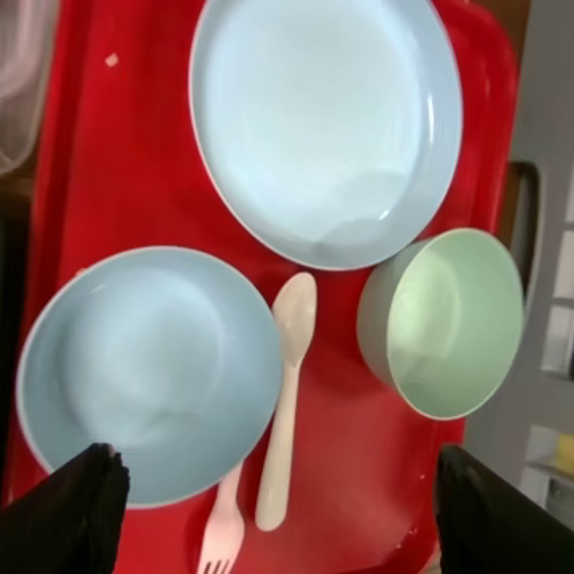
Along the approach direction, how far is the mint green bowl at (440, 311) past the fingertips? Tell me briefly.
It's 25.5 centimetres.
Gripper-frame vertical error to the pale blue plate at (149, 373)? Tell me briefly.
It's 8.9 centimetres down.
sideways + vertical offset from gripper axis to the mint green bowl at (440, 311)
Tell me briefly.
Shift 11.5 centimetres right and 10.5 centimetres down.
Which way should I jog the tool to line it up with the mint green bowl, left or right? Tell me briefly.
Right, that's it.
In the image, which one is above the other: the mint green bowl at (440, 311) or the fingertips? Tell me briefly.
In the image, the mint green bowl at (440, 311) is above the fingertips.
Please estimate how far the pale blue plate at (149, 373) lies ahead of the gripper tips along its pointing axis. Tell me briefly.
15.6 centimetres or so.
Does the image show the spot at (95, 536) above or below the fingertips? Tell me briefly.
The spot at (95, 536) appears below the fingertips in the image.
